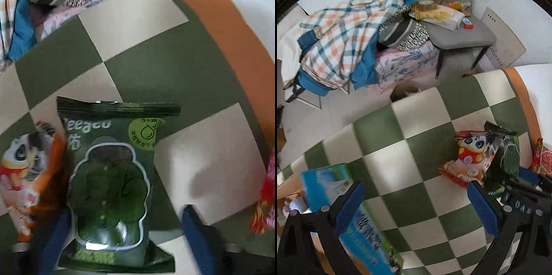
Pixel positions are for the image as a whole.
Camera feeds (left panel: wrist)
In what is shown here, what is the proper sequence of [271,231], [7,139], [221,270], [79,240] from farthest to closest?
1. [7,139]
2. [271,231]
3. [79,240]
4. [221,270]

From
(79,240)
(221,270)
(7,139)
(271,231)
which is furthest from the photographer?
(7,139)

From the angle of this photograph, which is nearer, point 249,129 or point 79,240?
point 79,240

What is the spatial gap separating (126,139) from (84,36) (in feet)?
0.357

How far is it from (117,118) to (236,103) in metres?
0.090

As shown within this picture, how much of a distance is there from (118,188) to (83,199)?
0.82 inches

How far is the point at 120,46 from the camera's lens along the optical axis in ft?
0.490

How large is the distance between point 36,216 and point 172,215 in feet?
0.320

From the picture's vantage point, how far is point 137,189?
0.101 metres

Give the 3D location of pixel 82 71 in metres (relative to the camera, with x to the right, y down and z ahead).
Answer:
(-0.044, -0.055, 0.154)

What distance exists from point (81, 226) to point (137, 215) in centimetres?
3.3

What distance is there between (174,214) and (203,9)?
6.71 inches

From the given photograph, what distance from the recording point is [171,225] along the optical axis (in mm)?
142

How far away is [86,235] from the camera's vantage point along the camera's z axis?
0.327 ft

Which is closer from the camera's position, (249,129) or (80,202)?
(80,202)

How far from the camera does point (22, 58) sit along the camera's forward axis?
16.5 cm

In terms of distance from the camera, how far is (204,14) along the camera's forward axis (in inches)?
5.45

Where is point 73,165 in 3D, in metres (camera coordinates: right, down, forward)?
(-0.035, 0.015, 0.107)

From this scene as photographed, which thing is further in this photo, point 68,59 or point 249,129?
point 68,59

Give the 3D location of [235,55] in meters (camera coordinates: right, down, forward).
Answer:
(0.078, -0.066, 0.135)

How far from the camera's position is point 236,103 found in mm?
136

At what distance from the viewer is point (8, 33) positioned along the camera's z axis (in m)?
0.490

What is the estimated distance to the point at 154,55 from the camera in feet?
0.476
